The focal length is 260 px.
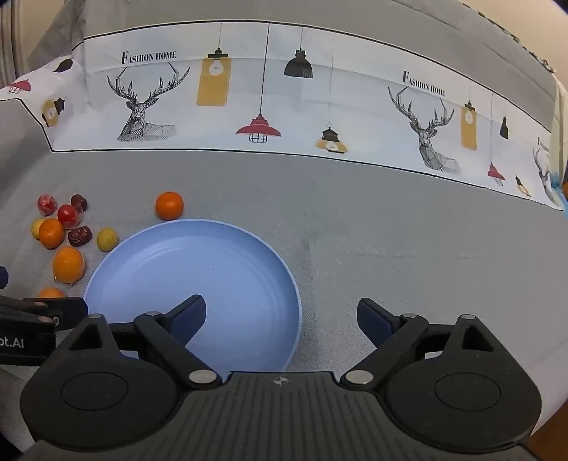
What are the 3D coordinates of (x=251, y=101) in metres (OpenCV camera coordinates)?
(-0.057, -0.265, 0.470)

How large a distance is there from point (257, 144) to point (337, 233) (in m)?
0.227

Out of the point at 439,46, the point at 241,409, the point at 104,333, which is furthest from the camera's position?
the point at 439,46

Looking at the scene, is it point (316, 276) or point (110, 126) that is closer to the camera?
point (316, 276)

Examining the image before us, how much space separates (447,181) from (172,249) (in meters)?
0.521

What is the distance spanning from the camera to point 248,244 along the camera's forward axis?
0.882 ft

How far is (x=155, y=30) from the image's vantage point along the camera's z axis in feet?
1.268

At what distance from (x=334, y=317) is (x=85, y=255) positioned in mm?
286

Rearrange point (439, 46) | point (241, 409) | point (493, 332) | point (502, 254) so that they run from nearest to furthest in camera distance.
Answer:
point (241, 409) < point (493, 332) < point (502, 254) < point (439, 46)

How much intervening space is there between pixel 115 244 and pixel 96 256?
2.8 cm

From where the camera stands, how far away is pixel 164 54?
421 mm

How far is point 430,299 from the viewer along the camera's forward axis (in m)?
0.267

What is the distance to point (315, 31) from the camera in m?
0.425

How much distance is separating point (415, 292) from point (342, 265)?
93 mm

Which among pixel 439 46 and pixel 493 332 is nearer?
pixel 493 332

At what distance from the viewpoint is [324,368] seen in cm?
20.7

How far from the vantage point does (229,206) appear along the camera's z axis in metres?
0.335

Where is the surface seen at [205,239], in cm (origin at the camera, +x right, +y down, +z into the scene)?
(-7.8, 0.2, 27.2)

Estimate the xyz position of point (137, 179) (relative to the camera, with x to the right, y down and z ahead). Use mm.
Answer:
(-213, -87, 353)

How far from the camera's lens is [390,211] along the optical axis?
1.203 feet

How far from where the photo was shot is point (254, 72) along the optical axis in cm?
45.5

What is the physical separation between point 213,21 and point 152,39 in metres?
0.134

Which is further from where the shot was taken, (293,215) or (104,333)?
(293,215)
